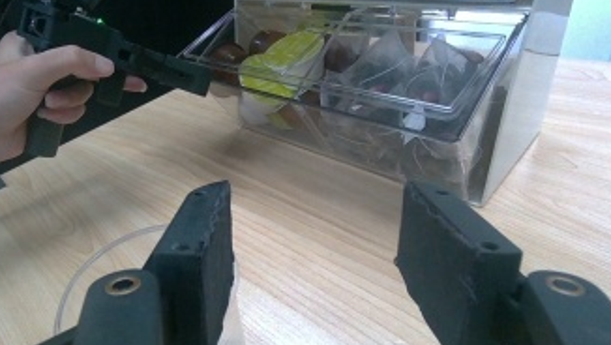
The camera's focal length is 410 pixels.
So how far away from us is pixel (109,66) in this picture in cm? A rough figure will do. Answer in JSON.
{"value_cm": 29}
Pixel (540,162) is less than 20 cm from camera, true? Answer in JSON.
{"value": false}
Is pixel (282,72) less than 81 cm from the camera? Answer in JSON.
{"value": true}
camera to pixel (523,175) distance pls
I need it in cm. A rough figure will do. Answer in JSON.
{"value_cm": 32}
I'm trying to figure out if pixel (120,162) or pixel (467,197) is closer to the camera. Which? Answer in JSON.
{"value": "pixel (467,197)"}
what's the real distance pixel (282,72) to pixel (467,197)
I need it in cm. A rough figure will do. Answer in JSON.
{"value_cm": 17}
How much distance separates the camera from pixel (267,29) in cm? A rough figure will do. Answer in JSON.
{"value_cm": 41}
